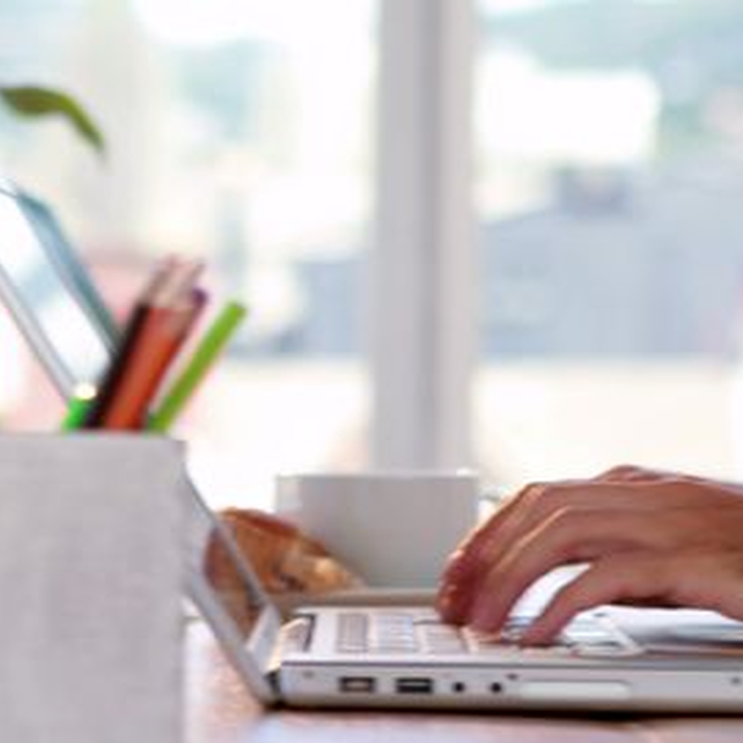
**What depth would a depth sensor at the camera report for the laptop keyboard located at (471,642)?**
approximately 150 centimeters

